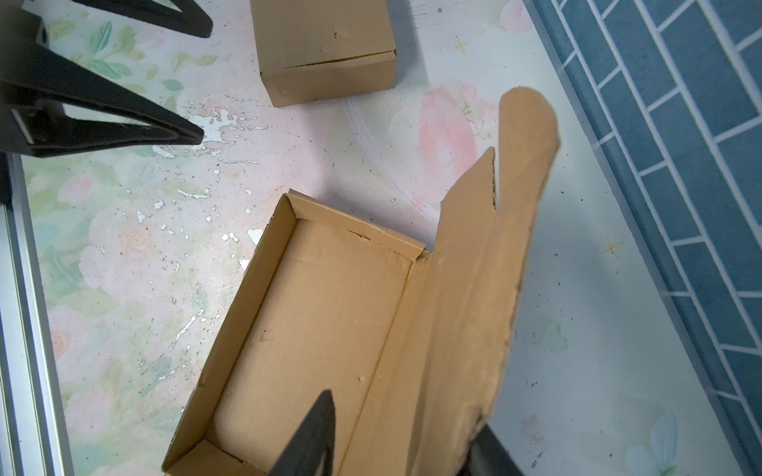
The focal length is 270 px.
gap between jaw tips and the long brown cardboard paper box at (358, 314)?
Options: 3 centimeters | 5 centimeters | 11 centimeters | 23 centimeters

23 centimeters

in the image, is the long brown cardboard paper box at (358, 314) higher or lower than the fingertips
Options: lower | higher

higher

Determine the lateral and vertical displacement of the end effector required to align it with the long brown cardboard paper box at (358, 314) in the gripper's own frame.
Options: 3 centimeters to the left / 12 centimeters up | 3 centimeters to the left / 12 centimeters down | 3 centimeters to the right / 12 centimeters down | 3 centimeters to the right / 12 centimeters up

3 centimeters to the left / 12 centimeters down

